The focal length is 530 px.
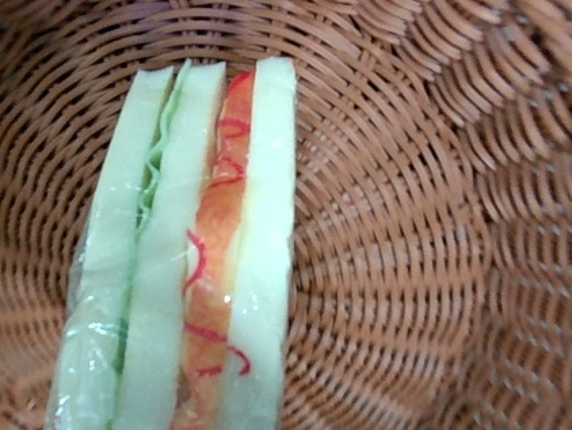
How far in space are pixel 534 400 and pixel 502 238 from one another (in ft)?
0.187

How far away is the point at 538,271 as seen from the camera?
183 mm

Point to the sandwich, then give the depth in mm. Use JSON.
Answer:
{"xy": [185, 312], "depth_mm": 110}

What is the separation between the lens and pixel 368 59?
0.603 feet

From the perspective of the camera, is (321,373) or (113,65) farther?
(321,373)

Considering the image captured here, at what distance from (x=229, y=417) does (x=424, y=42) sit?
12.9cm

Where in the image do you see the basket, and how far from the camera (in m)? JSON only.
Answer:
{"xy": [462, 244], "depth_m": 0.196}

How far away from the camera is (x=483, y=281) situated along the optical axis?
0.657ft

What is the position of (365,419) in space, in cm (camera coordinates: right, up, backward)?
(3.3, -8.5, -21.8)

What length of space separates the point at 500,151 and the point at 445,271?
4.9cm

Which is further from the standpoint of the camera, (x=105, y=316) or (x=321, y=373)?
(x=321, y=373)

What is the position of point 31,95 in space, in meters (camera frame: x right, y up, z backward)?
(-0.096, 0.045, -0.193)

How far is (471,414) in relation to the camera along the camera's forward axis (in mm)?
202

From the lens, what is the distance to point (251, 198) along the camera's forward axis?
0.402ft

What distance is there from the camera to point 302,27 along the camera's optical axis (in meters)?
0.182

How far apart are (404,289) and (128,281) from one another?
0.393 feet

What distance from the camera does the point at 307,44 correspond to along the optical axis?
18.3 centimetres

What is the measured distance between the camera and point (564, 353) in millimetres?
175

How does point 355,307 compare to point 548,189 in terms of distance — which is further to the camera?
point 355,307
